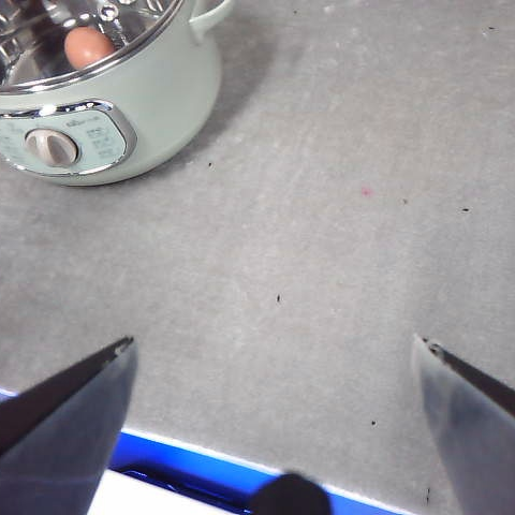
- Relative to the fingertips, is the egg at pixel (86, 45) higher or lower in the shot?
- higher
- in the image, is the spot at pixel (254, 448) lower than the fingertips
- yes
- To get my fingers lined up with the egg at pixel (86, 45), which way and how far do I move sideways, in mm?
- 184 millimetres to the left
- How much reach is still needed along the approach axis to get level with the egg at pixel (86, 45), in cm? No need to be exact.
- approx. 38 centimetres
